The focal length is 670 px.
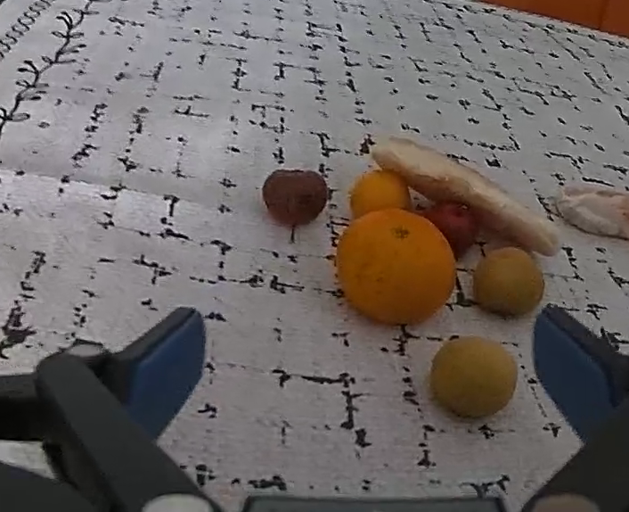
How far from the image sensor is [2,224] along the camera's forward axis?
23.3cm

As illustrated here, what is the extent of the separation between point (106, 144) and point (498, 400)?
0.638ft

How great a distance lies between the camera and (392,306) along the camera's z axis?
0.736 ft

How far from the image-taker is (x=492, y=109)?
1.243ft

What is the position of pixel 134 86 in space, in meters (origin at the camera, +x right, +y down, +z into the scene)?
(-0.094, -0.085, 0.326)

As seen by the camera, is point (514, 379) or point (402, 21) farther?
point (402, 21)

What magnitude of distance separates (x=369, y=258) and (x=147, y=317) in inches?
3.01

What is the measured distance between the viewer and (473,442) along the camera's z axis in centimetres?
20.0

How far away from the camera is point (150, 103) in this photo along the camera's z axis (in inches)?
12.32

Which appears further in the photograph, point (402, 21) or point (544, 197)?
point (402, 21)

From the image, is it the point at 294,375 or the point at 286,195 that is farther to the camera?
the point at 286,195

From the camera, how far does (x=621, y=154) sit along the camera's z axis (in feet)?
1.231

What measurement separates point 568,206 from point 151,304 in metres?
0.201

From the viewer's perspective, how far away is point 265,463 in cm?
18.2

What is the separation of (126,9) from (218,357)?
0.294m

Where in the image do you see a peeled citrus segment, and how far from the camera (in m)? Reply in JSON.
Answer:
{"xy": [615, 210], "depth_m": 0.297}

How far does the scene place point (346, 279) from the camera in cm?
22.9

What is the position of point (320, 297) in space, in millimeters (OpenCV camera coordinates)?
(2, 15, 242)
